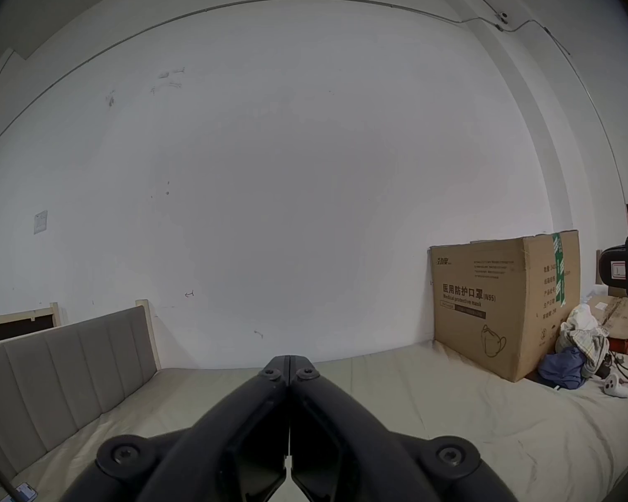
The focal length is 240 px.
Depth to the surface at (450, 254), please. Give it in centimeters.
99.5 cm
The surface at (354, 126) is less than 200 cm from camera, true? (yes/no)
yes
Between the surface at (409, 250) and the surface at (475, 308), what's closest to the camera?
the surface at (475, 308)
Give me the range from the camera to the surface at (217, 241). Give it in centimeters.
107.7 cm
